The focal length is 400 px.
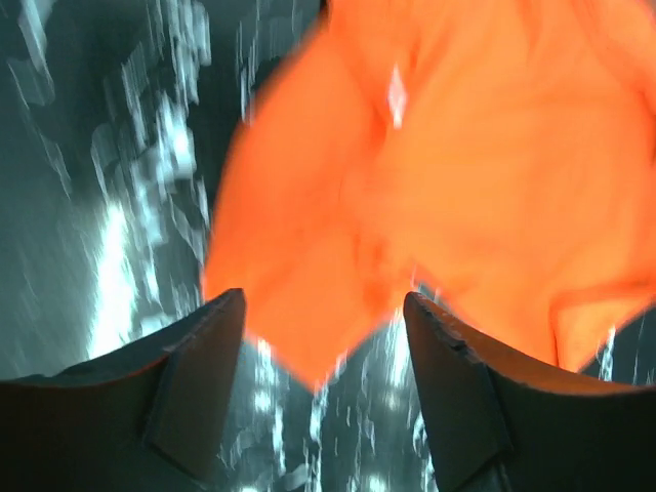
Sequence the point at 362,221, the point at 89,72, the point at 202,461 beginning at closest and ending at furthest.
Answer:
1. the point at 202,461
2. the point at 89,72
3. the point at 362,221

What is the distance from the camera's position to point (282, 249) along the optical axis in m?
0.313

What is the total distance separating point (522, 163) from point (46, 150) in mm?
385

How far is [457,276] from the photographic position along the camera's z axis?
1.191 ft

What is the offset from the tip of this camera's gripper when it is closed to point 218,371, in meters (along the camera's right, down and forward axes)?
(-0.030, 0.016, -0.034)

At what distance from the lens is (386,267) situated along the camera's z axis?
0.341 meters

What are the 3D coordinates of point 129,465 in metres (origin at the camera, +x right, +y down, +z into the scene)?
(-0.034, 0.037, 0.067)

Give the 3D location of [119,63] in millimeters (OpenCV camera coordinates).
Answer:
(-141, -125, 265)

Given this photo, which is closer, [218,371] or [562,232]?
[218,371]

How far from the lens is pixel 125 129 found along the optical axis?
27.2 cm

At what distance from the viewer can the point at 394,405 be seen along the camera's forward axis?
1.212 ft

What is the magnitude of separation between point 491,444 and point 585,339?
0.421m

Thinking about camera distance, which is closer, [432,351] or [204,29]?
[432,351]

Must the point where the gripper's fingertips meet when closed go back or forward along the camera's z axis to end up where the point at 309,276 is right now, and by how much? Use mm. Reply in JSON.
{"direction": "forward", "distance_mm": 175}

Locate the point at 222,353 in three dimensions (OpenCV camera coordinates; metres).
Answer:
(-0.032, 0.031, 0.120)

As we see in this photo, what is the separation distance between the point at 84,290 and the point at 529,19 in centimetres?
43.2

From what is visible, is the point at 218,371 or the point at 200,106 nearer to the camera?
the point at 218,371

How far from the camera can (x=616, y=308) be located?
1.396 feet

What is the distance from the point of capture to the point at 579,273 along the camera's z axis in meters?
0.414

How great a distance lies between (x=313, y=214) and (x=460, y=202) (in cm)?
14.0

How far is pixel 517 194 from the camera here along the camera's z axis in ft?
1.235

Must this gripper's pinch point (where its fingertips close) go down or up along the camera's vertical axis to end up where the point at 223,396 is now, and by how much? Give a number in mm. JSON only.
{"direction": "down", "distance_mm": 26}

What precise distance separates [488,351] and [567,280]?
0.381 metres

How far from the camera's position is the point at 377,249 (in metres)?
0.336

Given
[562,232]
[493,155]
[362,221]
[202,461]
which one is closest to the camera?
[202,461]

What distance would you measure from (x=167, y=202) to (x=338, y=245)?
134mm

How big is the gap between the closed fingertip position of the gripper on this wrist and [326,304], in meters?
0.185
